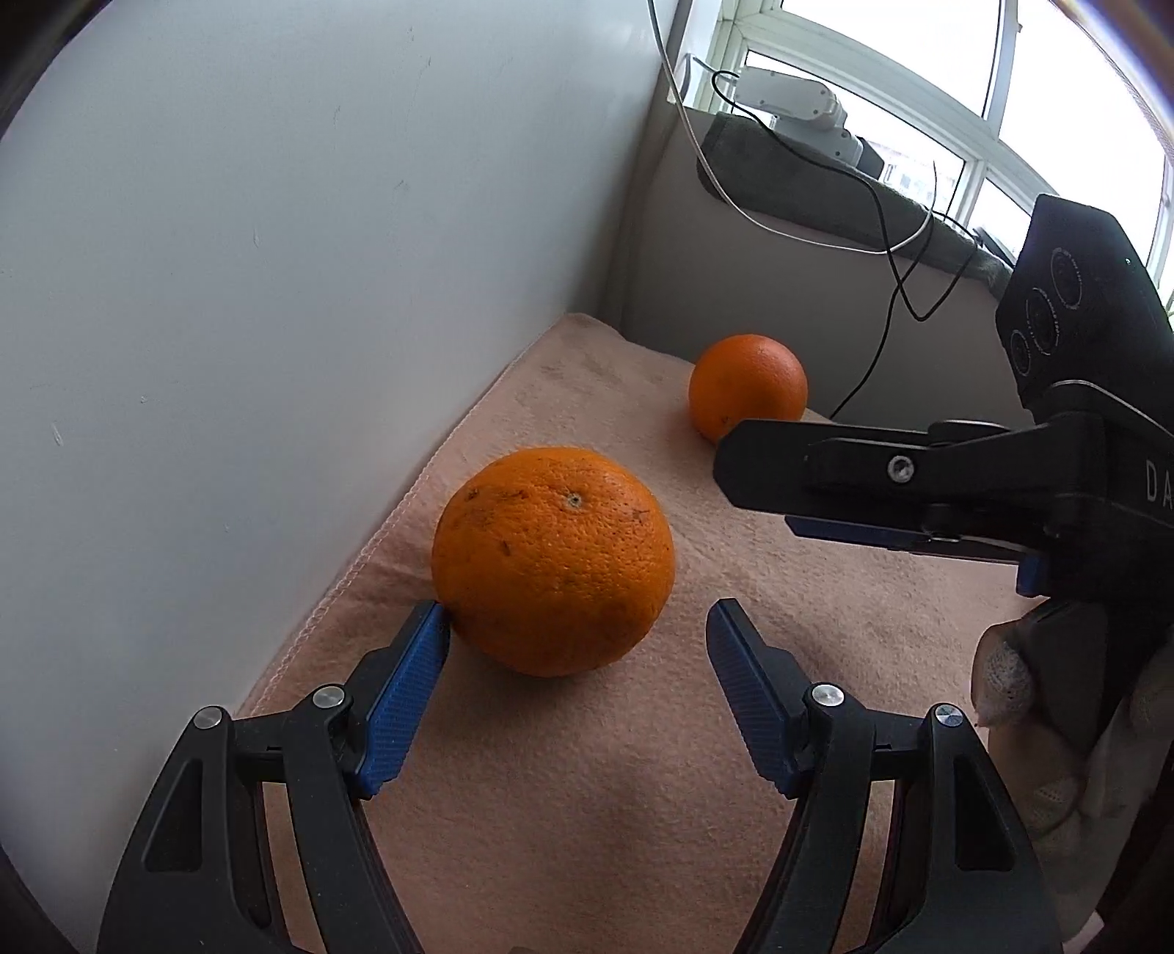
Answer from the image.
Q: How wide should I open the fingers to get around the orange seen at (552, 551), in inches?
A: 2.6 inches
